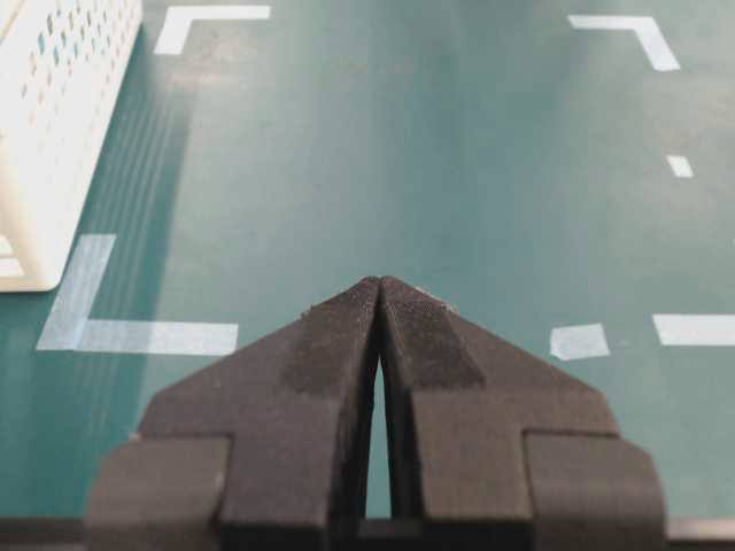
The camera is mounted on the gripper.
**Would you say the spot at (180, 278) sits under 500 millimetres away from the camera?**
Yes.

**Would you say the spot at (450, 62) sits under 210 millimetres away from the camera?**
No.

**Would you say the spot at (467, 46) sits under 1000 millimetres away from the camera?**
Yes.

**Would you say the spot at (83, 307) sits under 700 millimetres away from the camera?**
Yes.

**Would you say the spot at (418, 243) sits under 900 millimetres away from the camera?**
Yes.

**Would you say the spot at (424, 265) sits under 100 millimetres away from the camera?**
No.

